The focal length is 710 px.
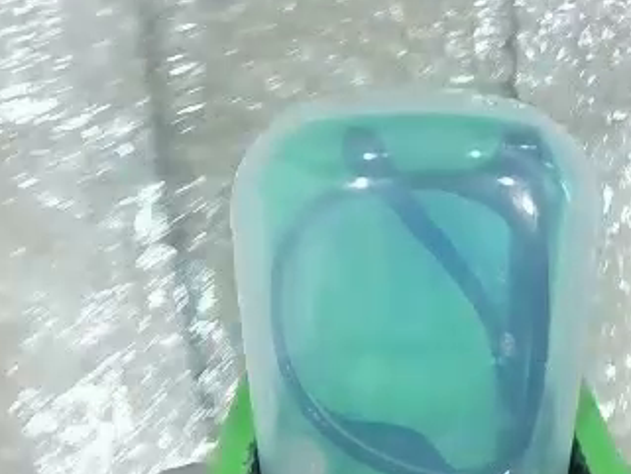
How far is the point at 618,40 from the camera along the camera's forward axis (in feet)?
0.55

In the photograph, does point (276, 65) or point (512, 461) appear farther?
point (276, 65)

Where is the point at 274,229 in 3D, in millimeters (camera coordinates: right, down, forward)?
(-7, -1, 112)

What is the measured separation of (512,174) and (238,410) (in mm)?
69

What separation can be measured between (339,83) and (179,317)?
0.254 ft

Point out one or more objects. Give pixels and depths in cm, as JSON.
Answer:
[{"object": "mint-green pack", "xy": [411, 368], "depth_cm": 11.1}]

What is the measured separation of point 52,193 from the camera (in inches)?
7.34

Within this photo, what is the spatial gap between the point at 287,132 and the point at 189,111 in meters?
0.08

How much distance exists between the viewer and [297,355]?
4.49 inches

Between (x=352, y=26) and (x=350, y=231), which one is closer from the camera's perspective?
(x=350, y=231)

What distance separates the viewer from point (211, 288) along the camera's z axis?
19.4 centimetres

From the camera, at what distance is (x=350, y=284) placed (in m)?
0.11

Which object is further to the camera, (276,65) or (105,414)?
(105,414)

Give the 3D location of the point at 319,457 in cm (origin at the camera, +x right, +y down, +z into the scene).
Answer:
(0.0, 3.7, 11.7)

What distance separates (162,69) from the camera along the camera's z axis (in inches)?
6.93

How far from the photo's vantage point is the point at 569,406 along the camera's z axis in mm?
112

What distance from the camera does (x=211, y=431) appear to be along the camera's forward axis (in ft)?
0.68
